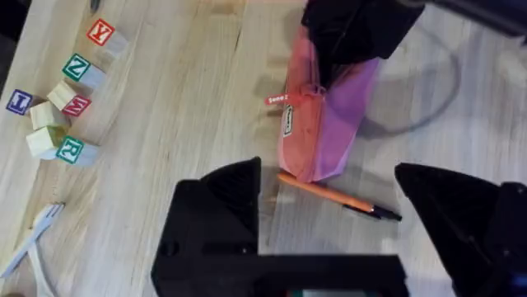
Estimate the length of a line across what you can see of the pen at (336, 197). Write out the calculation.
Actual span ≈ 14.5 cm
Edges: (277, 177), (400, 220)
Span in pixels = √((400 − 277)² + (220 − 177)²) = 130 px
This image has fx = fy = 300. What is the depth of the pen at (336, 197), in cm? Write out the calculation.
Distance from the camera = focal length × actual span ÷ span in pixels = 300 × 14.5 ÷ 130 = 33.5 cm
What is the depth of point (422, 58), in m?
0.37
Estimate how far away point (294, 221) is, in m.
0.35
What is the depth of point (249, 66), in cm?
39.0
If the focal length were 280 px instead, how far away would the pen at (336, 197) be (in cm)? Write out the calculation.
Distance from the camera = focal length × actual span ÷ span in pixels = 280 × 14.5 ÷ 130 = 31.2 cm
